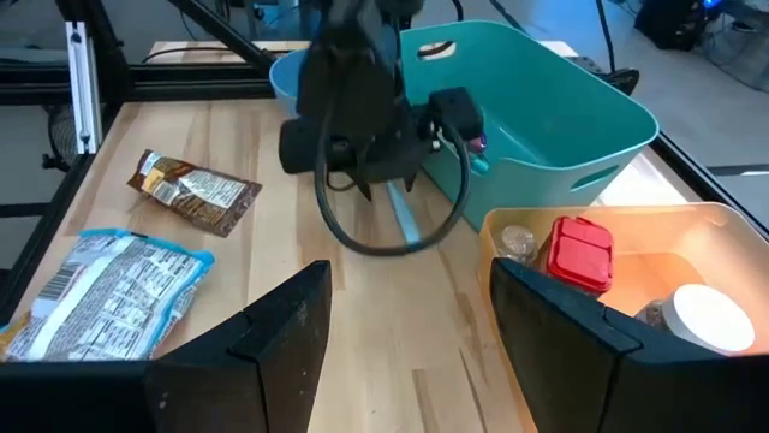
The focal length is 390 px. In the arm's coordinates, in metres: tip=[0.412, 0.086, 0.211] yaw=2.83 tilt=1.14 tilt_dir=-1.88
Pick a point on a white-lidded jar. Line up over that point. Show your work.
White-lidded jar: at (709, 319)
Where the gripper would land: below the picture
Offset right in the picture ~ 0.191 m
Offset up in the picture ~ 0.059 m
Picture right, in the arm's axes = (cos(yaw), sin(yaw)) = (cos(2.83), sin(2.83)) = (-0.952, 0.307)
Picture up, in the arm's axes = (-sin(yaw), cos(yaw)) = (-0.307, -0.952)
Move = offset right * picture right + offset up * picture up = 0.191 * (-0.952, 0.307) + 0.059 * (-0.307, -0.952) = (-0.200, 0.002) m
Goal = tip + move = (0.412, 0.086) + (-0.200, 0.002) = (0.212, 0.088) m
Distance to move = sqrt((-0.200)**2 + 0.002**2) = 0.200 m
Already lined up (within 0.02 m)? 0.200 >= 0.02, so no
